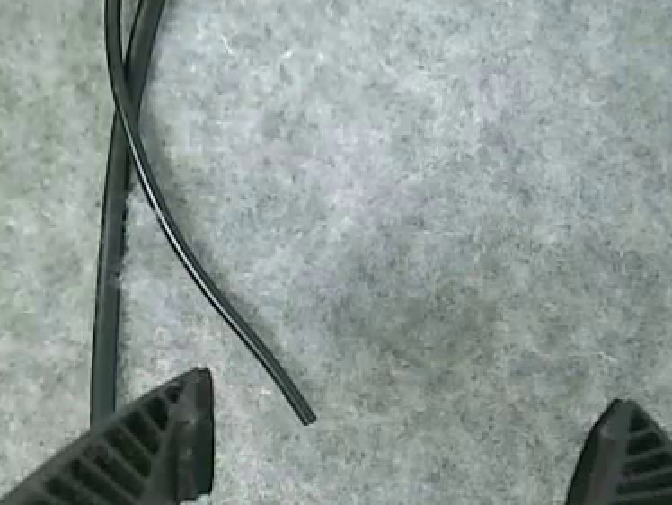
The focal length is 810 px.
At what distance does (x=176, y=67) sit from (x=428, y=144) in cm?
6.1

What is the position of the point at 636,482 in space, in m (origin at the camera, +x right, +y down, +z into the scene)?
(0.037, 0.029, 0.105)

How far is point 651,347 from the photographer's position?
7.92 inches

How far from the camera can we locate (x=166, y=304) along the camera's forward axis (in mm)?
182

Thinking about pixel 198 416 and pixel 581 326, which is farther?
pixel 581 326

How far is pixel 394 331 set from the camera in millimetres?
191

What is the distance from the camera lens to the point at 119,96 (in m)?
0.177

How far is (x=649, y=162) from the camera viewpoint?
20.4 centimetres

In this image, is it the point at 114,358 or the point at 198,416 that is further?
the point at 114,358

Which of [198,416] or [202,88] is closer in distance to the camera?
[198,416]

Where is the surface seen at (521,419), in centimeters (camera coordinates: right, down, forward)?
(4.3, 3.9, 19.5)

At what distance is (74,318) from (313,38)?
0.278 ft

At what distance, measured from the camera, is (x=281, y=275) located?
18.7 centimetres

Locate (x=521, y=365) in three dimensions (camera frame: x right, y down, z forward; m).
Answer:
(0.043, 0.026, 0.196)

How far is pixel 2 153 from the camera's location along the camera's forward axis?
0.582 ft

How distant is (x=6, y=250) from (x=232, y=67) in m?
0.066

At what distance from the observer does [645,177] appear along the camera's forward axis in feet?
0.667

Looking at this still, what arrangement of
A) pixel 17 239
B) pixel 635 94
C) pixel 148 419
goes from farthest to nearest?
1. pixel 635 94
2. pixel 17 239
3. pixel 148 419

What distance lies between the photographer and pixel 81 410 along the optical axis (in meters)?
0.178

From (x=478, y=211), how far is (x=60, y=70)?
102 millimetres

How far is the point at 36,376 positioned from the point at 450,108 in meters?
0.113

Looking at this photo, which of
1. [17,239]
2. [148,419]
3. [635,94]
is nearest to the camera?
[148,419]

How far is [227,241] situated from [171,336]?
0.99 inches
